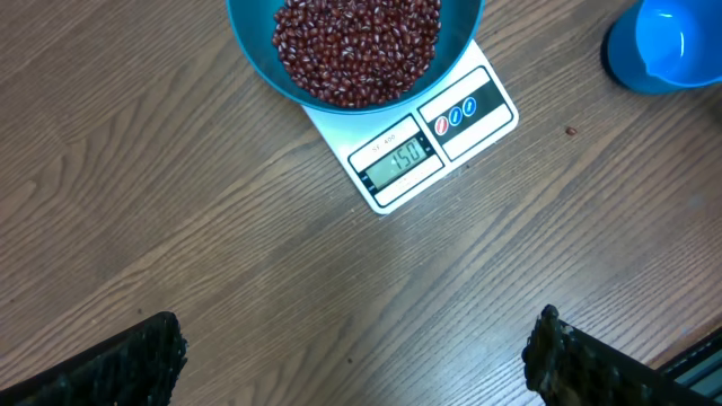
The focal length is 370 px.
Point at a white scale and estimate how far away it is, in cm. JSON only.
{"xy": [399, 147], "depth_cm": 32.1}
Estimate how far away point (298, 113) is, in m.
0.341
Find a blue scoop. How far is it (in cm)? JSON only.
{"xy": [666, 37], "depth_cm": 32.6}
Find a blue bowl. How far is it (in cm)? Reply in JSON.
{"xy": [254, 29], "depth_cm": 26.4}
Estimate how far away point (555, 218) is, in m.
0.336
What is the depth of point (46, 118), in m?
0.349
